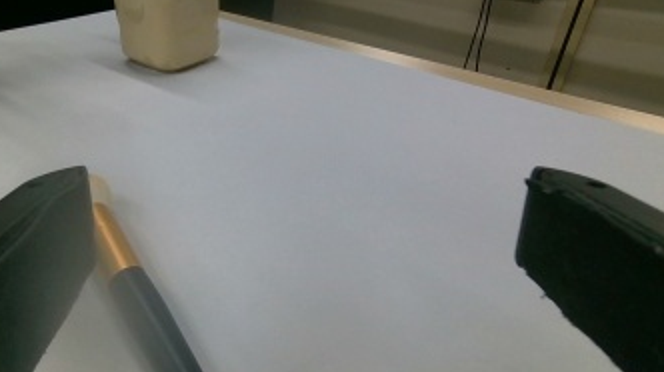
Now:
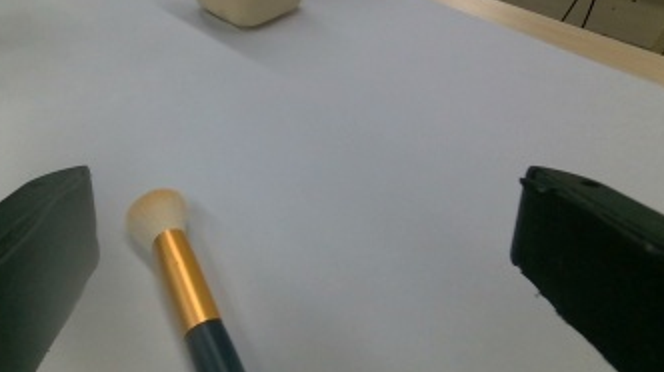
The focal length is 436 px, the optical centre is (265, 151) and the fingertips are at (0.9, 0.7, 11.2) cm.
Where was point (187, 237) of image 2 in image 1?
[112, 211]
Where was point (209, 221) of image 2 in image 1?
[138, 211]
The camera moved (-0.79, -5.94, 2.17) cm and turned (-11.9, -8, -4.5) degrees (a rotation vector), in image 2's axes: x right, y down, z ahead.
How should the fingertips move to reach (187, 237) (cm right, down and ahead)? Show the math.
Same point in image 1: (112, 211)
Lens distortion: small
Corrected for the turn = (112, 211) rotated by (11.9, 8, 4.5) degrees = (178, 110)
Shift in y = 110 − 237 = -127 px
Pixels from centre = 110 − 151 = -41 px
Depth = (focal length × move down − pixels from centre × move ahead) / shift = (436 × (-5.94) − (-41) × 2.17) / (-127) = (-2589.84 − (-88.97)) / (-127) = -2500.87 / (-127) = 19.7 cm
Right of the camera = (x − centre x) × depth / focal length = (187 − 265) × 19.7 / 436 = -3.5 cm
Down from the camera = (y − centre y) × depth / focal length = (237 − 151) × 19.7 / 436 = 3.9 cm
Offset = (right, down, depth) − fingertips = (-3.5, 3.9, 19.7) − (0.9, 0.7, 11.2) = (-4.4, 3.2, 8.5) cm
Is that point where the fingertips would close? no
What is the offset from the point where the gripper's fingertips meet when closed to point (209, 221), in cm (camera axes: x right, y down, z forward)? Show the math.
Same point in image 1: (138, 211)
Lens distortion: small
Corrected for the turn = (138, 211) rotated by (11.9, 8, 4.5) degrees = (202, 112)
Shift in y = 112 − 221 = -109 px
Pixels from centre = 112 − 151 = -39 px
Depth = (focal length × move down − pixels from centre × move ahead) / shift = (436 × (-5.94) − (-39) × 2.17) / (-109) = (-2589.84 − (-84.63)) / (-109) = -2505.21 / (-109) = 23.0 cm
Right of the camera = (x − centre x) × depth / focal length = (209 − 265) × 23.0 / 436 = -3.0 cm
Down from the camera = (y − centre y) × depth / focal length = (221 − 151) × 23.0 / 436 = 3.7 cm
Offset = (right, down, depth) − fingertips = (-3.0, 3.7, 23.0) − (0.9, 0.7, 11.2) = (-3.9, 3.0, 11.8) cm
Is that point where the fingertips would close? no
